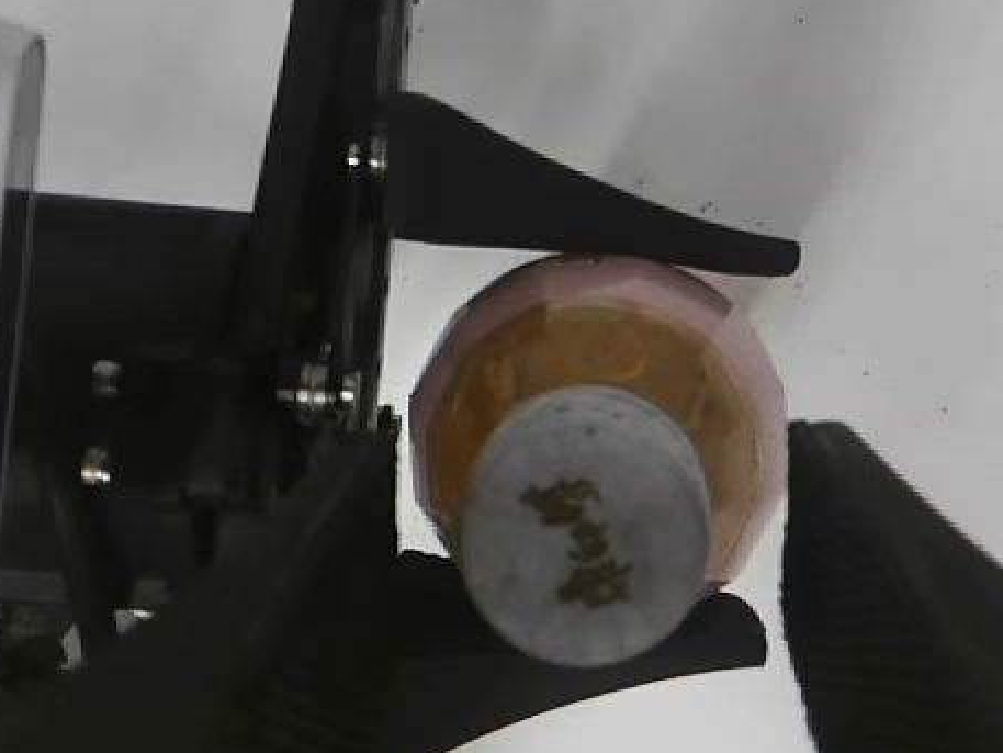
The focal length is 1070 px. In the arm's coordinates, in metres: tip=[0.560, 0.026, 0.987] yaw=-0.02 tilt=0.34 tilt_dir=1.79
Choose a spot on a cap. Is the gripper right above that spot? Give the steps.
Cap: at (578, 552)
Going straight down, the gripper lands at: (594, 509)
Error right in the image ≈ -0.001 m
Error up in the image ≈ -0.004 m
Image right, in the arm's axes = (cos(yaw), sin(yaw)) = (cos(-0.02), sin(-0.02)) = (1.000, -0.020)
Image up, in the arm's axes = (-sin(yaw), cos(yaw)) = (0.020, 1.000)
Move = error right × image right + error up × image up = -0.001 × (1.000, -0.020) + (-0.004) × (0.020, 1.000) = (-0.001, -0.004) m
Goal = tip + move = (0.560, 0.026) + (-0.001, -0.004) = (0.559, 0.022) m
Distance to move = √((-0.001)² + (-0.004)²) = 0.004 m
Lined up (within 0.02 m)? 0.004 < 0.02, so yes
